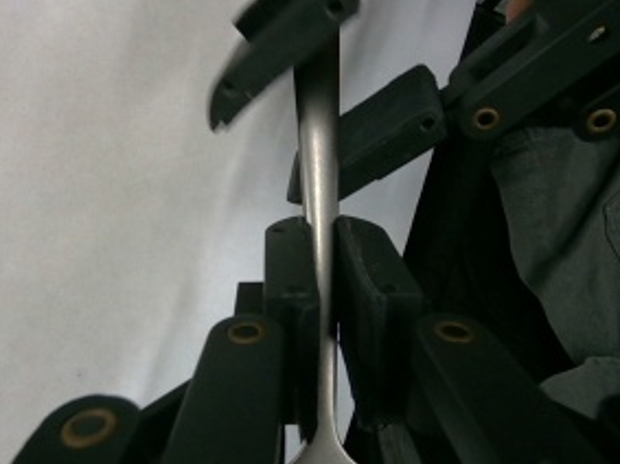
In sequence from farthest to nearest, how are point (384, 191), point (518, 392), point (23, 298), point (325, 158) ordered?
point (384, 191) → point (23, 298) → point (325, 158) → point (518, 392)

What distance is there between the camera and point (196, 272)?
0.150m

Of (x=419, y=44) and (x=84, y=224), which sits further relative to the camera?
(x=419, y=44)

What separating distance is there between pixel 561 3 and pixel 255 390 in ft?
0.302

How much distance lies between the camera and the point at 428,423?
0.064 meters

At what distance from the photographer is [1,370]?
13.1 centimetres

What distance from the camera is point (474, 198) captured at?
0.250 m

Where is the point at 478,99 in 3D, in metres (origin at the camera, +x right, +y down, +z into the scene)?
(0.036, -0.028, 0.102)

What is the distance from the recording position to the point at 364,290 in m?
0.074

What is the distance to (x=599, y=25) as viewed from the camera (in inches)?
3.40

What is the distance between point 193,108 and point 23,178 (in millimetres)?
56

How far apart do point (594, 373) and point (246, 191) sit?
182mm

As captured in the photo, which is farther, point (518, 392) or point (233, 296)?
point (233, 296)

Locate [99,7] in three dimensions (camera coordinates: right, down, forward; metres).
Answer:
(-0.066, -0.071, 0.144)

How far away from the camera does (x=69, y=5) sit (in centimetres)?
14.1

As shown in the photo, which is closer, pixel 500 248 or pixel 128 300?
pixel 128 300

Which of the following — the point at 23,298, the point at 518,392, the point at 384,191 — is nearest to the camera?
the point at 518,392

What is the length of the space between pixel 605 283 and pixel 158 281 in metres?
0.217

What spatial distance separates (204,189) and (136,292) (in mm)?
38

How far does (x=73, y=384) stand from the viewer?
0.137 m

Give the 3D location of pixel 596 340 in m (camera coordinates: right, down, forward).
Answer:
(0.139, 0.053, 0.240)

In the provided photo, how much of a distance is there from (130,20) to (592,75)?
12.9cm

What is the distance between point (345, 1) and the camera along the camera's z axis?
0.080m
